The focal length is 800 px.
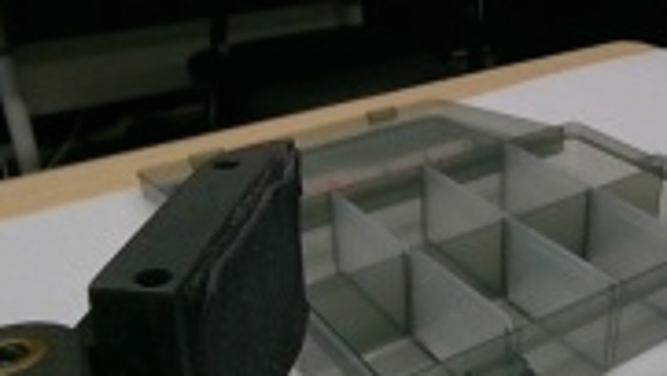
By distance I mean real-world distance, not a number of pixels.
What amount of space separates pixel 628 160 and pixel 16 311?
0.930 ft

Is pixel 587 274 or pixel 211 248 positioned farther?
pixel 587 274

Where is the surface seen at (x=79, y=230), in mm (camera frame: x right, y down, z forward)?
(-123, 21, 430)

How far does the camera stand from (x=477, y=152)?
1.285ft

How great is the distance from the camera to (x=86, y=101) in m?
1.522

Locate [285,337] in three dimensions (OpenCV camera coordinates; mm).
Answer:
(-5, 18, 98)

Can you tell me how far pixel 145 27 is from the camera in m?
1.533

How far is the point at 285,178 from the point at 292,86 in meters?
0.998

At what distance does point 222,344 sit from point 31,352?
16mm

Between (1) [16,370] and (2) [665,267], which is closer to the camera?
(1) [16,370]

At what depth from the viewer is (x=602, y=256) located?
1.134 ft

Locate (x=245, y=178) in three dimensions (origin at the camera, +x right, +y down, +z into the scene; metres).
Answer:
(-0.009, -0.001, 0.094)

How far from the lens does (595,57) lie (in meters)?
0.663

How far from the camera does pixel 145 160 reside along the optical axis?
0.512 metres

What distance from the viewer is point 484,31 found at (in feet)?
3.917

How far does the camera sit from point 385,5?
1524mm

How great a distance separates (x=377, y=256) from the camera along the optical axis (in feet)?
1.095

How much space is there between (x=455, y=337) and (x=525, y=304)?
51 millimetres

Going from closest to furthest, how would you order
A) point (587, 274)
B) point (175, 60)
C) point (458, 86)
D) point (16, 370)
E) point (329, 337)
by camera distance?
point (16, 370), point (329, 337), point (587, 274), point (458, 86), point (175, 60)

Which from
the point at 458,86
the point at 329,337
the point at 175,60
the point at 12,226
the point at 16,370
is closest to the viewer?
the point at 16,370

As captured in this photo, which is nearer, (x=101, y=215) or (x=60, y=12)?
(x=101, y=215)

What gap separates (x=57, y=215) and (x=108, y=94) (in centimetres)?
110.9
